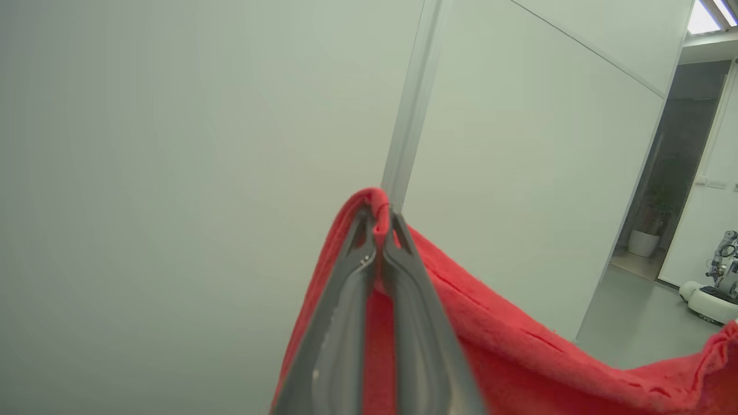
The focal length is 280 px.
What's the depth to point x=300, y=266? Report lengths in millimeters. It's about 499 mm away.
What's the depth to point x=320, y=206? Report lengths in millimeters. It's about 487 mm away.
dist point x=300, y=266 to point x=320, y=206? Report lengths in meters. Estimated: 0.113 m.
